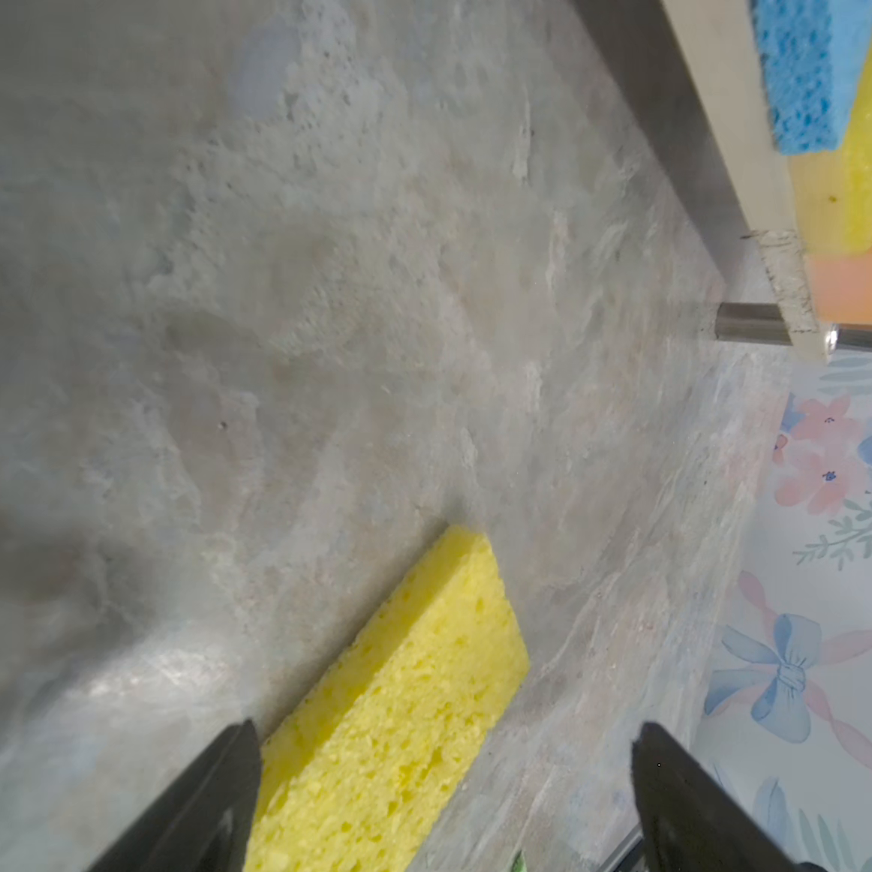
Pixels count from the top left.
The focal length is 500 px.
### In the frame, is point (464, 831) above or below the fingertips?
below

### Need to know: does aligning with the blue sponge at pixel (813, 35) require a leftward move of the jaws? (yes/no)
no

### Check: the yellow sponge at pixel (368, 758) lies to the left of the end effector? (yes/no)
yes

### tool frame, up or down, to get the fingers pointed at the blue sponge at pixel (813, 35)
up

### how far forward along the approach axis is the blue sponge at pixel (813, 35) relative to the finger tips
around 2.9 inches

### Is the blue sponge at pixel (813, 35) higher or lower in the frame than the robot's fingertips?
higher

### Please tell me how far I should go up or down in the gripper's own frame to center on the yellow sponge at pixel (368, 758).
down 1.8 inches

